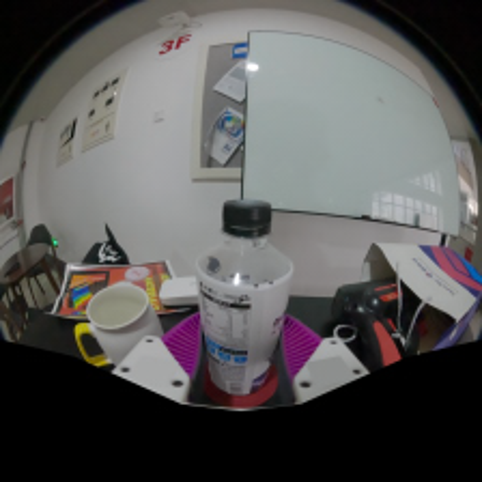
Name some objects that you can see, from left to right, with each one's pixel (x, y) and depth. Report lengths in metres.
- white mug: [119, 315]; 0.172 m
- black cap: [242, 218]; 0.102 m
- black red power drill: [371, 308]; 0.204 m

